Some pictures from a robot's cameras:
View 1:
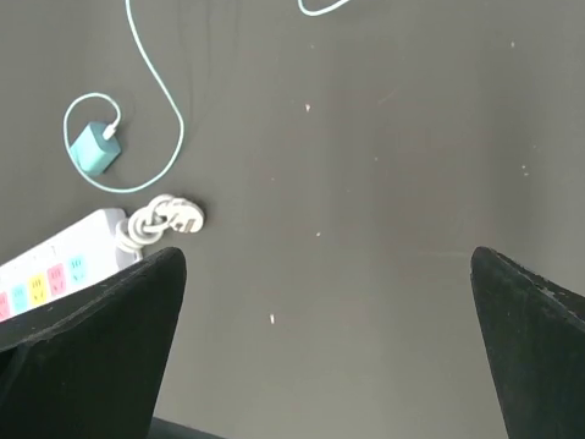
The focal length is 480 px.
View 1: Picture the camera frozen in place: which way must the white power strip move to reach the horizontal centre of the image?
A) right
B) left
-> A
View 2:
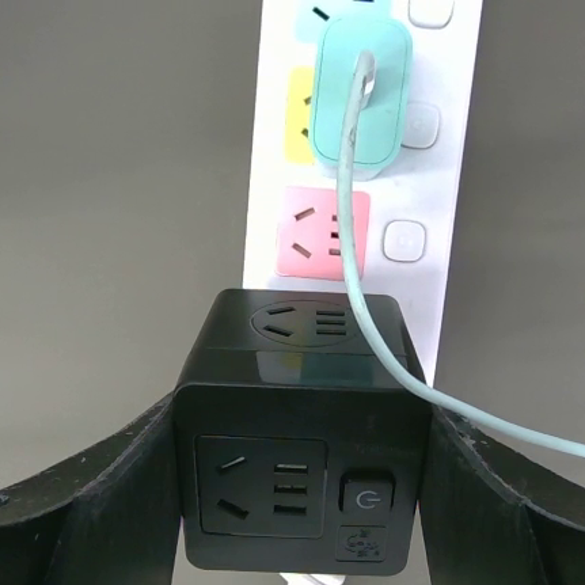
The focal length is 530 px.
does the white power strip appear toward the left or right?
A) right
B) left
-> A
